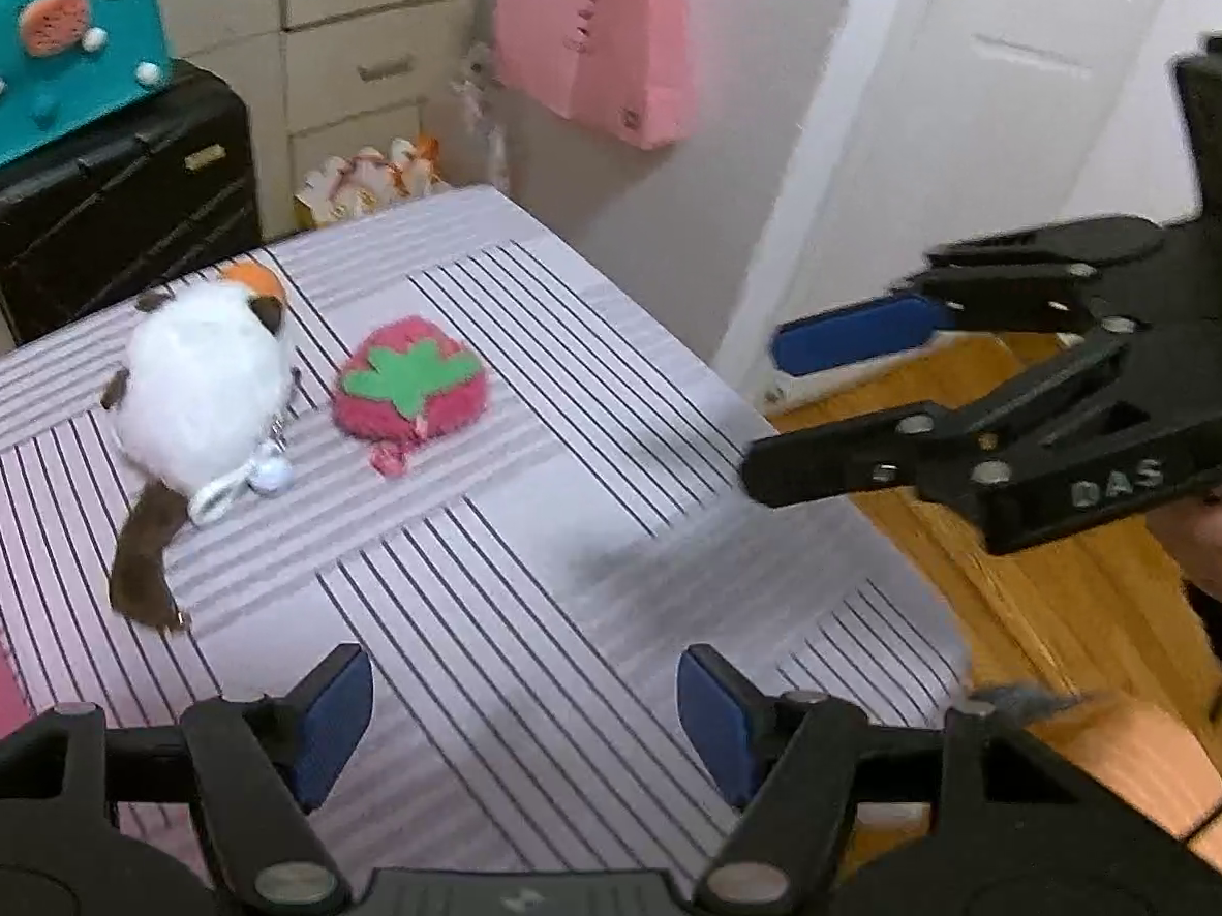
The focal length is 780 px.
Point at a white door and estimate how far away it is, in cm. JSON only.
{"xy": [975, 101], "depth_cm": 86.2}
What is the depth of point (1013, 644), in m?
1.08
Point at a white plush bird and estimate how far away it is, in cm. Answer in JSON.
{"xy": [205, 391], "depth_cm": 27.2}
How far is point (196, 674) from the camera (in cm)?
26.4
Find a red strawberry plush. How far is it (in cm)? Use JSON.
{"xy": [411, 396], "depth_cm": 31.9}
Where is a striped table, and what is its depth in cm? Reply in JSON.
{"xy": [510, 618], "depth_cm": 29.6}
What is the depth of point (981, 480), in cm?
13.4
